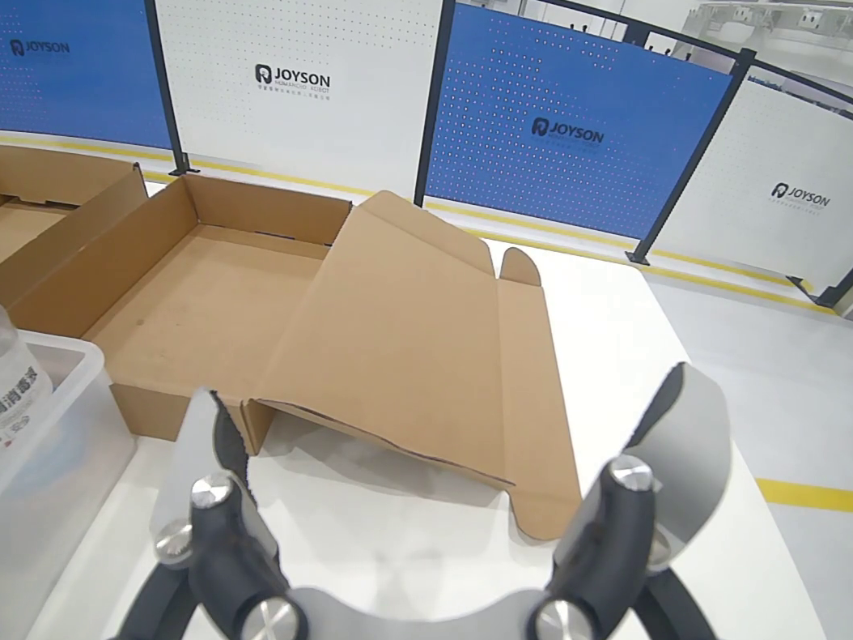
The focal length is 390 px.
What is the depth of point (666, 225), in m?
2.347
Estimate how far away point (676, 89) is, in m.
1.845
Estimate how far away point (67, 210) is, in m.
0.479
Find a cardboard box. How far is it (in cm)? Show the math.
Pixel: (391, 336)
Opposite edges: (62, 260), (560, 390)
Apparent size = √((560 - 62)² + (390 - 260)²) = 515 px
Actual size ≈ 48.2 cm
Distance = focal length · actual size / apparent size = 390 · 48.2 / 515 = 36.5 cm
